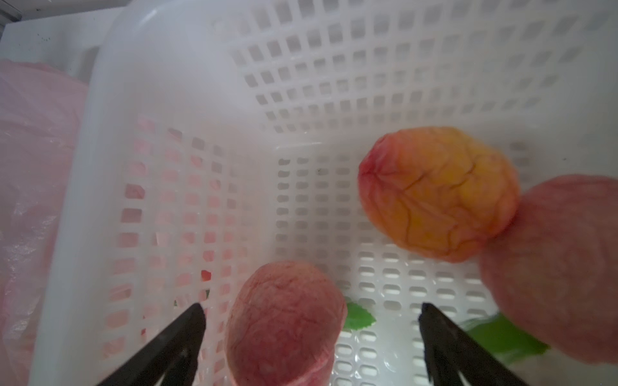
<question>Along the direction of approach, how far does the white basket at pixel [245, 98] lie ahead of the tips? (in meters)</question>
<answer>The white basket at pixel [245, 98] is 0.075 meters ahead.</answer>
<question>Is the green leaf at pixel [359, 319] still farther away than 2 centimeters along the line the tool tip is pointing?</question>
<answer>yes</answer>
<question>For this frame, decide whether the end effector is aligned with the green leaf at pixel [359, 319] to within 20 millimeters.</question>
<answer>no</answer>
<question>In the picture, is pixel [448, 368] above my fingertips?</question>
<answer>No.</answer>
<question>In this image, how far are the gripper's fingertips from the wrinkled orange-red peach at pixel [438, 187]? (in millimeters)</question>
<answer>Around 74 millimeters, I'd say.</answer>
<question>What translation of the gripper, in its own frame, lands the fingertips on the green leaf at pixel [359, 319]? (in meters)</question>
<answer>The fingertips will meet the green leaf at pixel [359, 319] after a gripper-frame move of 0.032 meters to the right, 0.048 meters down and 0.031 meters forward.</answer>
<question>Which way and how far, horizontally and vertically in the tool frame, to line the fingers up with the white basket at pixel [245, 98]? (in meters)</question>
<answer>To line the gripper up with the white basket at pixel [245, 98] in its own frame, it should move 0.040 meters to the left and 0.076 meters up.</answer>
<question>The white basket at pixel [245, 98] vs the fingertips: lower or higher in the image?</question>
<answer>The white basket at pixel [245, 98] is higher in the image.</answer>
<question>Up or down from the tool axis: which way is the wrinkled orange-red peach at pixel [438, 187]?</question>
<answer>For pointing at the wrinkled orange-red peach at pixel [438, 187], the required vertical shift in gripper coordinates is up.</answer>
